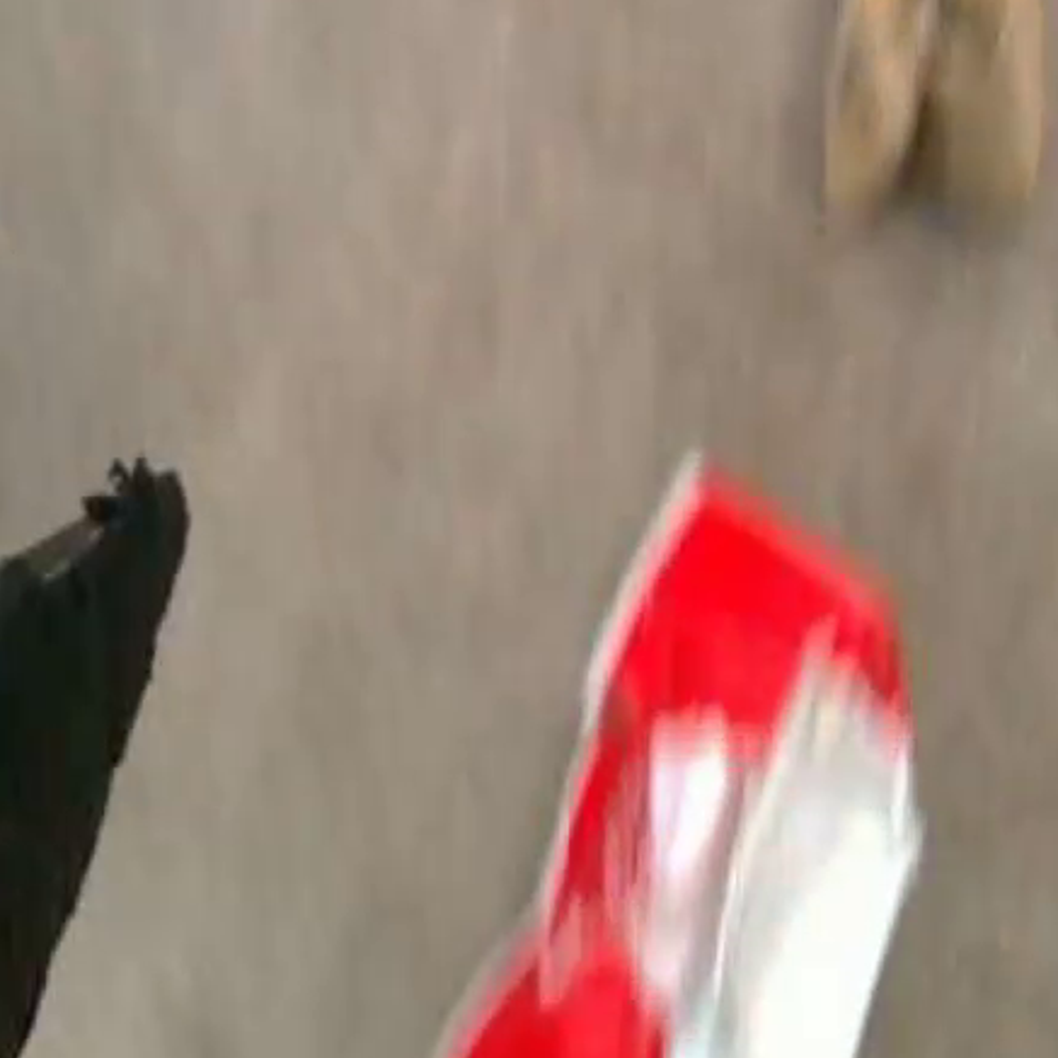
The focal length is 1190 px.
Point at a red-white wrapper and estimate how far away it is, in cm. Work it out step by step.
Position in the image: (688, 904)
Edges: (551, 843), (880, 972)
Apparent span = √((880 − 551)² + (972 − 843)²) = 353 px
Actual span ≈ 9.0 cm
Depth = focal length × actual span / apparent span = 1190 × 9.0 / 353 = 30.3 cm
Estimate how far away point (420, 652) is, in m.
0.354
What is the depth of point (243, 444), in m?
0.383
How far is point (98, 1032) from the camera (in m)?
0.326
